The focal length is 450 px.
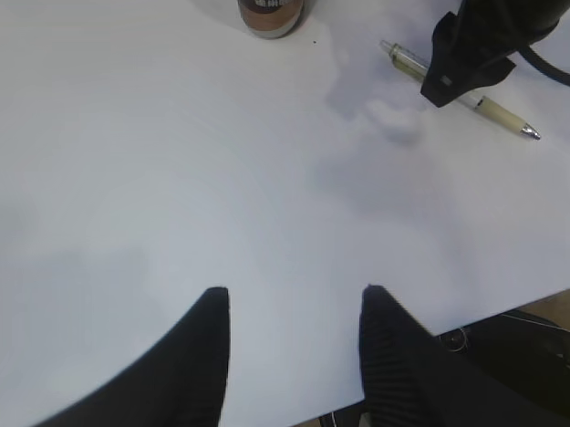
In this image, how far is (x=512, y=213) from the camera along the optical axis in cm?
34.5

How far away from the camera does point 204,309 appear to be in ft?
0.335

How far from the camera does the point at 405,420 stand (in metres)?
0.083

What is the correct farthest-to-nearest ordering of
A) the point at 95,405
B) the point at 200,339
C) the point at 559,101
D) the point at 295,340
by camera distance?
1. the point at 559,101
2. the point at 295,340
3. the point at 200,339
4. the point at 95,405

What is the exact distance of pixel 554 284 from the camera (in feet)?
1.100

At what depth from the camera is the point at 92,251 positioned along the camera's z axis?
348 millimetres

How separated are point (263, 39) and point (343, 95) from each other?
8.4cm

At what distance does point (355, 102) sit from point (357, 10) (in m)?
0.084

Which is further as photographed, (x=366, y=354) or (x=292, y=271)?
(x=292, y=271)

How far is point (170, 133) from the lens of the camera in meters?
0.364

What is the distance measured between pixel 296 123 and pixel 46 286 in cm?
23.0

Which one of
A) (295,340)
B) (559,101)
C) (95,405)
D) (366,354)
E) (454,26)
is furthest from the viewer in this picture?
(559,101)

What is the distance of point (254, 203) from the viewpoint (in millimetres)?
352

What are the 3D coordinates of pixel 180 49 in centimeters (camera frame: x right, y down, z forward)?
(-8.9, -13.8, 37.8)

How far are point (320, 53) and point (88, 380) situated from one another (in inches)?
12.24

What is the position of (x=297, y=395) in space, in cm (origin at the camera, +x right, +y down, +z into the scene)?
(0.9, 13.0, 32.6)

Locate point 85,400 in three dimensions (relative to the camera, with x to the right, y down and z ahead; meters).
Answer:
(-0.031, 0.029, 0.070)

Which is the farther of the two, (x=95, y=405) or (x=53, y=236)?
(x=53, y=236)

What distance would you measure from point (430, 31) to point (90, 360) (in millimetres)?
373

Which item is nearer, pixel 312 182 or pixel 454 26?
pixel 454 26

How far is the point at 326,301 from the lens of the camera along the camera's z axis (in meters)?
0.337

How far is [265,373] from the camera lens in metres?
0.329

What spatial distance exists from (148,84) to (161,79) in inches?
0.47
